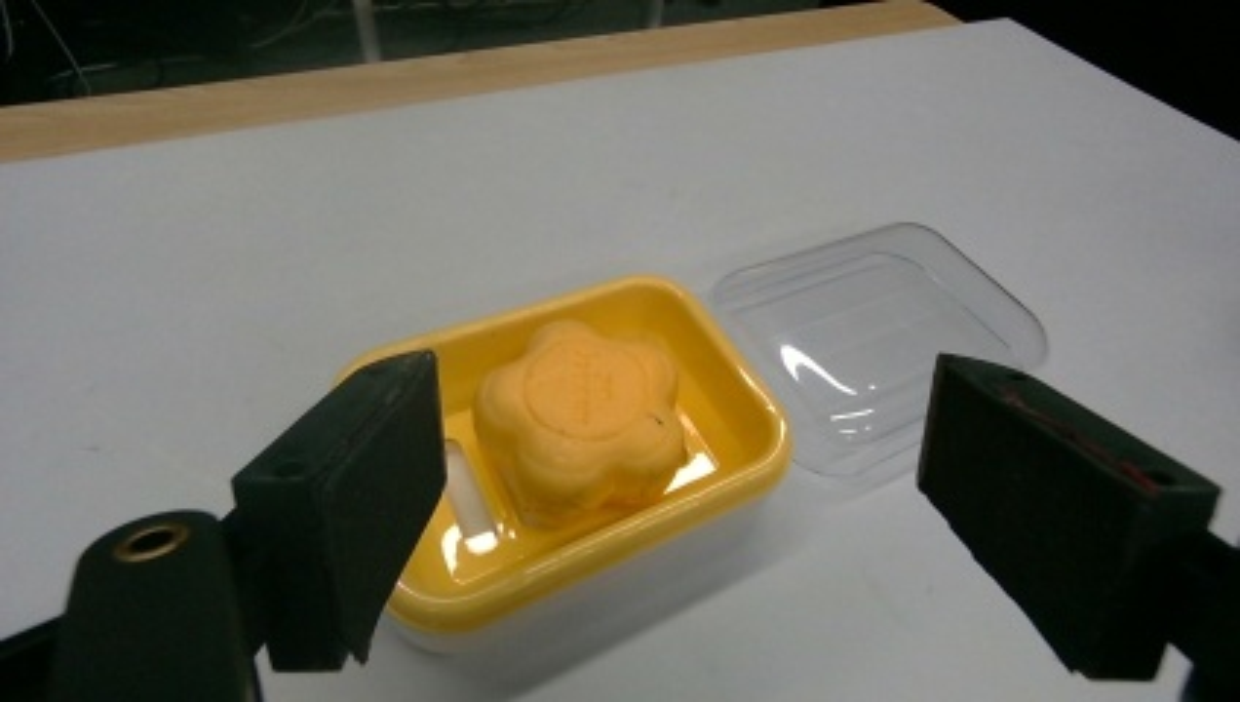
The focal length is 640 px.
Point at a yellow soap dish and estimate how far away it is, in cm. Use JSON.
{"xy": [536, 563], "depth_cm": 16.4}
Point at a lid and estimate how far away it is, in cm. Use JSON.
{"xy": [846, 314], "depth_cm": 28.8}
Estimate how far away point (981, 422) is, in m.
0.082
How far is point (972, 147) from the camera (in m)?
0.399
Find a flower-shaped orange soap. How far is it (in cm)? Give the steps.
Pixel: (574, 408)
Edge pixels: (481, 441), (675, 395)
Apparent span = sqrt((675 - 481)^2 + (441 - 395)^2) = 199 px
True span ≈ 6.0 cm
Distance = focal length * true span / apparent span = 640 * 6.0 / 199 = 19.3 cm
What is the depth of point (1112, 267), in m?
0.335
